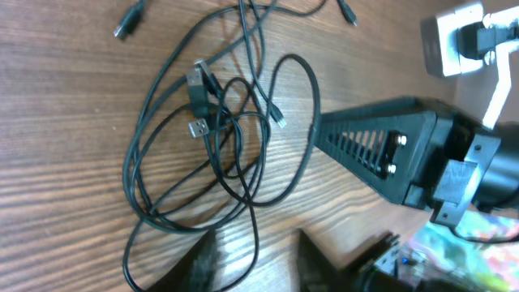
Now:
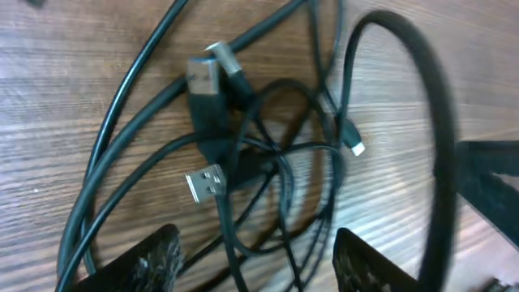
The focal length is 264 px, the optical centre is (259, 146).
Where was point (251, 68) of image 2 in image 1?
[217, 74]
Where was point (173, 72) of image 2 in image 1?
[179, 74]
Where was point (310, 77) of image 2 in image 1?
[248, 80]
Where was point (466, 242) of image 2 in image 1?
[359, 201]
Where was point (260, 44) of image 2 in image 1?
[221, 62]
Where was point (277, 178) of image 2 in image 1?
[232, 136]
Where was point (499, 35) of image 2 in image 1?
[363, 62]
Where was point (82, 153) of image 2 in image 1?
[136, 111]
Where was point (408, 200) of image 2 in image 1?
[315, 162]
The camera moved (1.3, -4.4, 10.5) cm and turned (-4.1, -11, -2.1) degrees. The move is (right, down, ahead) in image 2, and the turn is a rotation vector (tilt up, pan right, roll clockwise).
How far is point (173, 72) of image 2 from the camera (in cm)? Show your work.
Match in image 1: (179, 74)
Lens distortion: small
Corrected for the turn = (179, 74) rotated by (4.1, 11, 2.1) degrees = (234, 54)
Parallax in x = 234 − 173 = 61 px
Pixels from centre = 234 − 259 = -25 px
Depth = (focal length × move right − pixels from centre × move ahead) / parallax = (264 × 1.3 − (-25) × 10.5) / 61 = (343.2 − (-262.5)) / 61 = 605.7 / 61 = 9.9 cm
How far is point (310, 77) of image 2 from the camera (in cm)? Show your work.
Match in image 1: (248, 80)
Lens distortion: small
Corrected for the turn = (248, 80) rotated by (4.1, 11, 2.1) degrees = (302, 59)
Parallax in y = 59 − 77 = -18 px
Pixels from centre = 59 − 146 = -87 px
Depth = (focal length × move down − pixels from centre × move ahead) / parallax = (264 × (-4.4) − (-87) × 10.5) / (-18) = (-1161.6 − (-913.5)) / (-18) = -248.1 / (-18) = 13.8 cm
